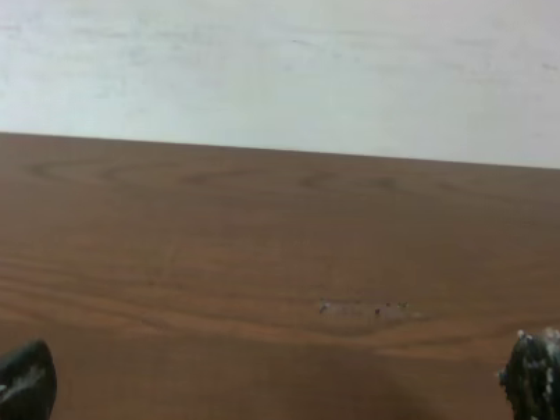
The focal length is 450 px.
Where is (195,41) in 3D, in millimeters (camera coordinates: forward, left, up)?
(557, 105, 208)

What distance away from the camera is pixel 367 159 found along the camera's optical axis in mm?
604

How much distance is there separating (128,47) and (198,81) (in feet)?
0.310

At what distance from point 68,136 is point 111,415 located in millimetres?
470

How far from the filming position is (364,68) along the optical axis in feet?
1.843

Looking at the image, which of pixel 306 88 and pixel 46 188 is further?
pixel 306 88

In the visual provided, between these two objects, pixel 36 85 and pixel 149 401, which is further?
pixel 36 85

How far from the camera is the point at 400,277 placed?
1.288 feet

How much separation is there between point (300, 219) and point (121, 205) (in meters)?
0.191

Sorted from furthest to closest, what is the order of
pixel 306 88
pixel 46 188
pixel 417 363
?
1. pixel 306 88
2. pixel 46 188
3. pixel 417 363

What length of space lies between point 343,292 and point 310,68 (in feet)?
1.023

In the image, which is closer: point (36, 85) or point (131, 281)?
point (131, 281)

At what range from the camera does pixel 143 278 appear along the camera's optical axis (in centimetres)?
37.5

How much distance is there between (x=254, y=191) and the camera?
0.514 meters

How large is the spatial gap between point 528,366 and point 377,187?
457 mm

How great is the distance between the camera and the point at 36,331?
31.8cm

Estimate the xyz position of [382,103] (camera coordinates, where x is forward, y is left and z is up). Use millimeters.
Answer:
(580, -130, 135)

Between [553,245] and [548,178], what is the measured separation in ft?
0.541

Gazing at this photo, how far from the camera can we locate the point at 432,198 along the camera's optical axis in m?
0.519

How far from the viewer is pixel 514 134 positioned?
58.8 centimetres

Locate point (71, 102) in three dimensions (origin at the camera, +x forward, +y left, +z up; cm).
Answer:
(60.5, 28.2, 14.6)

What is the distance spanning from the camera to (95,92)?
1.956 ft

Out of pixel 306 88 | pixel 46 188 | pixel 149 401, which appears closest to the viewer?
pixel 149 401
